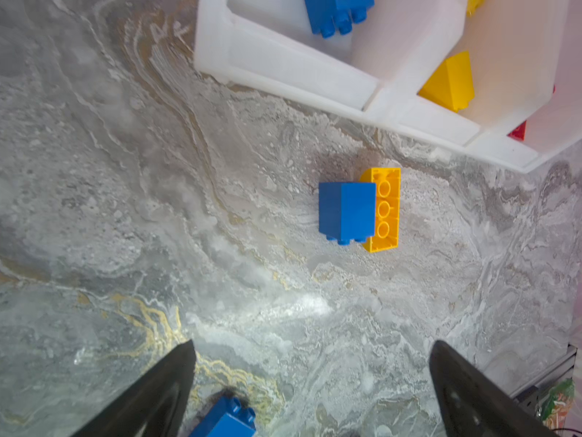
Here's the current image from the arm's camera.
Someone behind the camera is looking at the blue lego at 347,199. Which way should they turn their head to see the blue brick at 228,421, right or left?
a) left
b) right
a
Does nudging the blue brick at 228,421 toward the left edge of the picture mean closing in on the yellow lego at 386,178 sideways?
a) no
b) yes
a
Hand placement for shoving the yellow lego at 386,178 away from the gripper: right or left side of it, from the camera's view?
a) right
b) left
b
